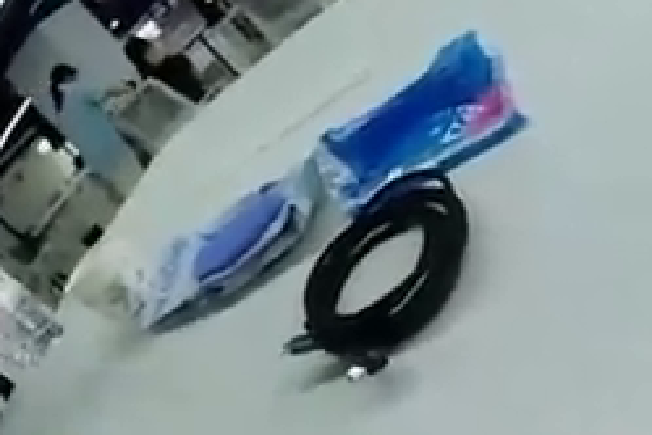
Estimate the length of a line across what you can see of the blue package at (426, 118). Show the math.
True span ≈ 13.3 cm
Opposite edges: (325, 175), (504, 75)
Span in the image = sqrt((504 - 325)^2 + (175 - 75)^2) = 205 px
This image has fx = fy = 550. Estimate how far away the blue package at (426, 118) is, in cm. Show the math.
Depth = focal length * true span / span in the image = 550 * 13.3 / 205 = 35.7 cm
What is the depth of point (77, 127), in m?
3.634
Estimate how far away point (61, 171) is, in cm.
487.8
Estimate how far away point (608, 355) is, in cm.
16.7
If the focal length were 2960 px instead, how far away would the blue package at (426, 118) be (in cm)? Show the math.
Depth = focal length * true span / span in the image = 2960 * 13.3 / 205 = 192.0 cm
